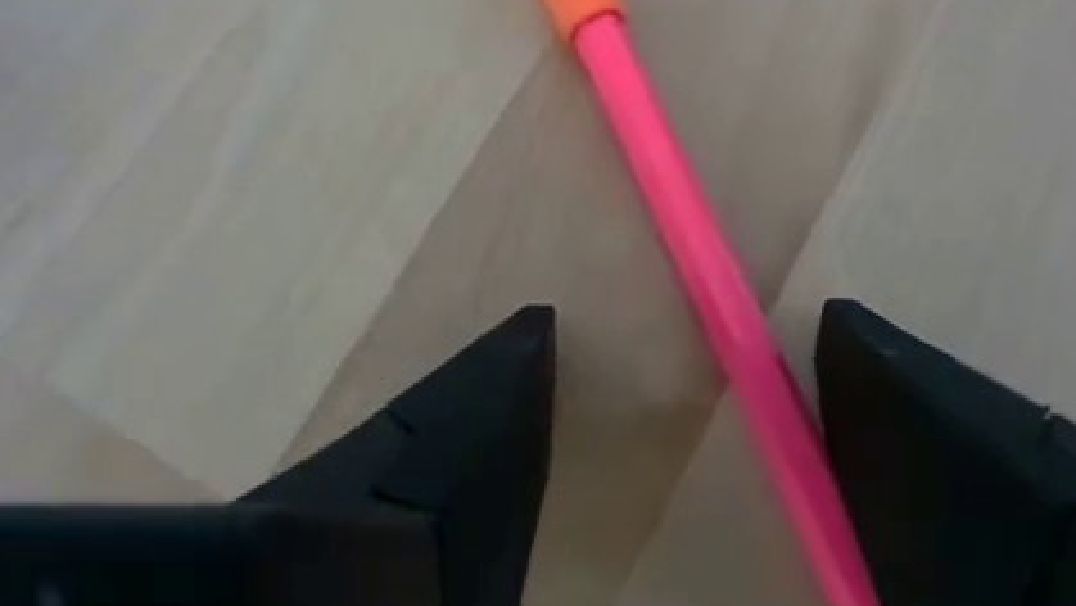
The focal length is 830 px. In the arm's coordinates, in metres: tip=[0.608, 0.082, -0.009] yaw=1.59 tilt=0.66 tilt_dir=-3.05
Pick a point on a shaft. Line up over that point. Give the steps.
Shaft: pixel (748, 319)
Spot straight below the gripper: (690, 355)
Gap right in the image ≈ 0.005 m
Gap up in the image ≈ 0.000 m
Image right, in the arm's axes = (cos(yaw), sin(yaw)) = (cos(1.59), sin(1.59)) = (-0.019, 1.000)
Image up, in the arm's axes = (-sin(yaw), cos(yaw)) = (-1.000, -0.019)
Move = gap right × image right + gap up × image up = 0.005 × (-0.019, 1.000) + 0.000 × (-1.000, -0.019) = (0.000, 0.005) m
New position = tip + move = (0.608, 0.082) + (0.000, 0.005) = (0.608, 0.087) m
Distance to move = √(0.000² + 0.005²) = 0.005 m
Lined up to begin with (within 0.02 m)? 0.005 < 0.02, so yes
